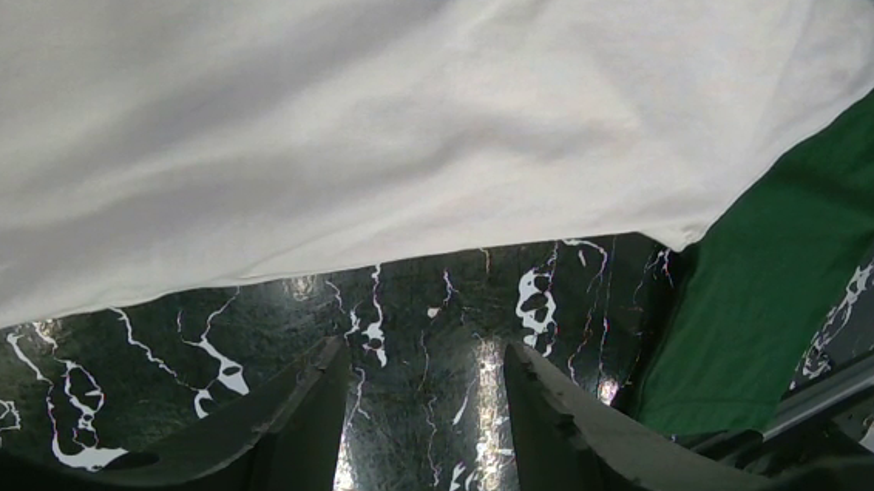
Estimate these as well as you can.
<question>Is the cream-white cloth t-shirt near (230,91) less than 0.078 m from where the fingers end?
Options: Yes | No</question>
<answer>No</answer>
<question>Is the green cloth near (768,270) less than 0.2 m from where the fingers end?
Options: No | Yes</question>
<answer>No</answer>
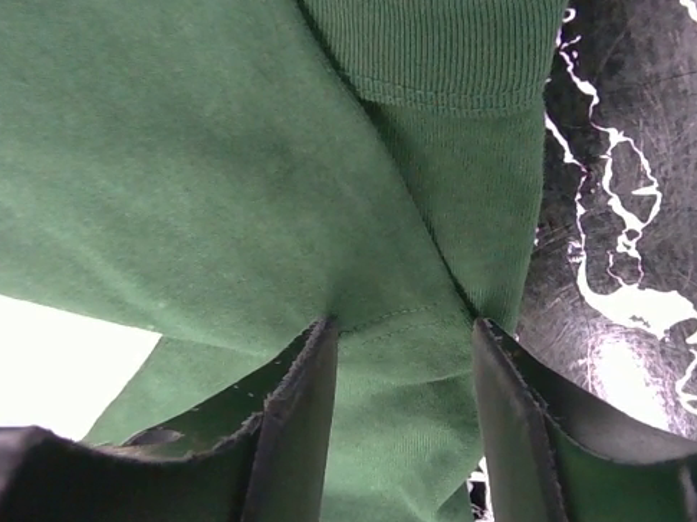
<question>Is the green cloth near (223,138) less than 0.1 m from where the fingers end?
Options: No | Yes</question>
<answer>Yes</answer>
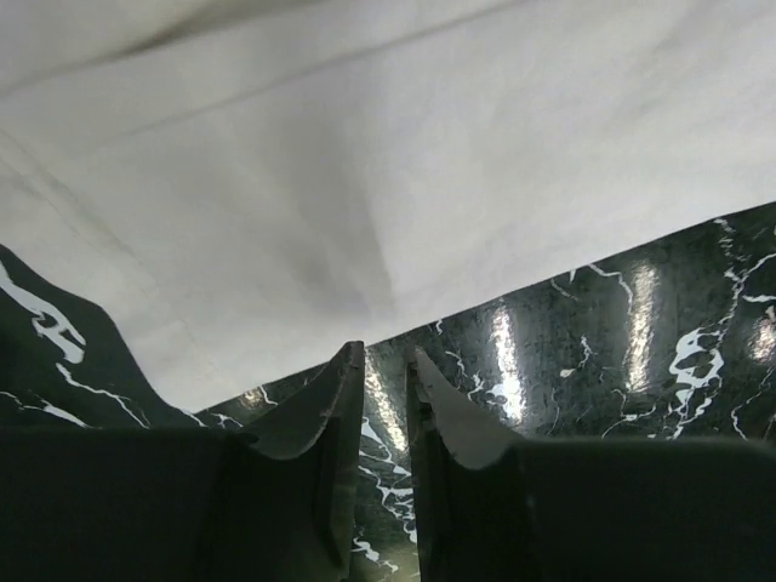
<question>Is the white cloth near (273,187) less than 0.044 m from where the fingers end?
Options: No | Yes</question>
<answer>No</answer>
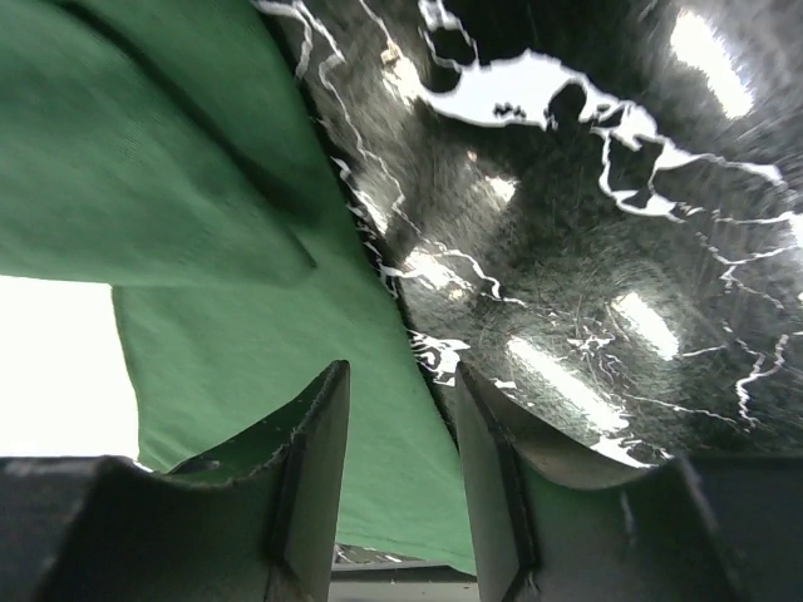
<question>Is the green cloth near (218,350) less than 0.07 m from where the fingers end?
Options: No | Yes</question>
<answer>No</answer>
